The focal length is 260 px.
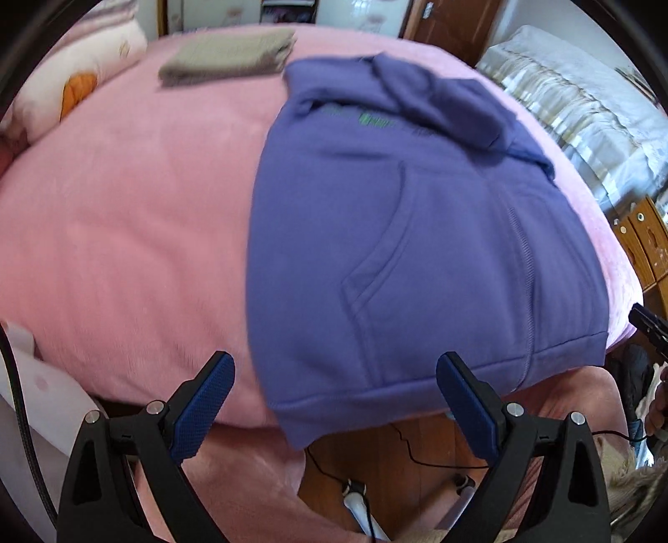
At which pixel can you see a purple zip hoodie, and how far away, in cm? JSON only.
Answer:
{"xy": [418, 230], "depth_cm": 18.6}

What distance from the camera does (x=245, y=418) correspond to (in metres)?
0.152

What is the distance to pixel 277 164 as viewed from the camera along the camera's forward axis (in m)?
0.207

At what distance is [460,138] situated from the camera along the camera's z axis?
266 mm

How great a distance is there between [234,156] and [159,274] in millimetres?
133

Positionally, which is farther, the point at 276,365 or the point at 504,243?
the point at 504,243

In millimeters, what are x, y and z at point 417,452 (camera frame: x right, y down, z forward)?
(252, 500, 611)

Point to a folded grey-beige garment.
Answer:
(226, 57)

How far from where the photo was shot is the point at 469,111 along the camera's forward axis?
236 millimetres

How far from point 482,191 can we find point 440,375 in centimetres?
21.5

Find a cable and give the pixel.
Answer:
(413, 459)

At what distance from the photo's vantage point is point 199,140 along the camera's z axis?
0.226 meters

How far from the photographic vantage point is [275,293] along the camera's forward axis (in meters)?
0.164

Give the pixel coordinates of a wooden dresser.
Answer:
[643,242]

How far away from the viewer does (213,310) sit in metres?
0.163

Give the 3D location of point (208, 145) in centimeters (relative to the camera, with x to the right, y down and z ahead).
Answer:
(-13.2, -14.6, 22.2)

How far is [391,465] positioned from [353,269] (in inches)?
27.34

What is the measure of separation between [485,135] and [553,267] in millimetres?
180

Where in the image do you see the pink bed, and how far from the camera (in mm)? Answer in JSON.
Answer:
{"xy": [125, 209], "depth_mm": 177}

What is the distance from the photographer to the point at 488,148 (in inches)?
10.48

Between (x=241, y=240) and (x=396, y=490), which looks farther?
(x=396, y=490)

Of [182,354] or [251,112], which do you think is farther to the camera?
[251,112]
